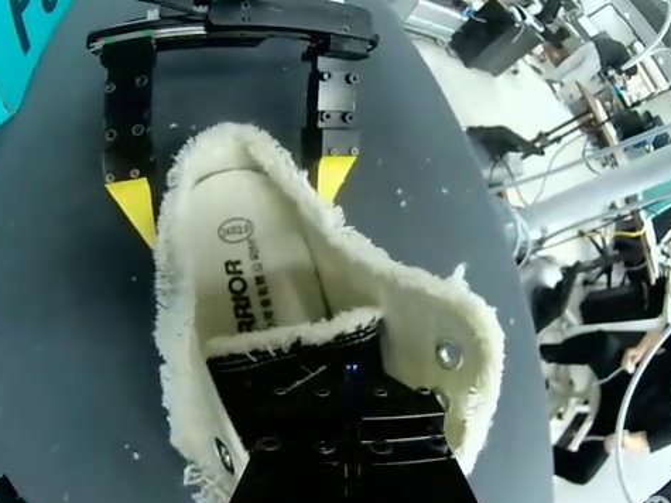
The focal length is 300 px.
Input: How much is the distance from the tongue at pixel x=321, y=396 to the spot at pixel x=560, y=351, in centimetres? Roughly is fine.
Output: 155
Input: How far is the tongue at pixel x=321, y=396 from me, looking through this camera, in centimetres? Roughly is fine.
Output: 8
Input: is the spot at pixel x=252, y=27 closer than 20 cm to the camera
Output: Yes.
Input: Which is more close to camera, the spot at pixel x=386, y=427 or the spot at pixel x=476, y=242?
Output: spot at pixel x=386, y=427
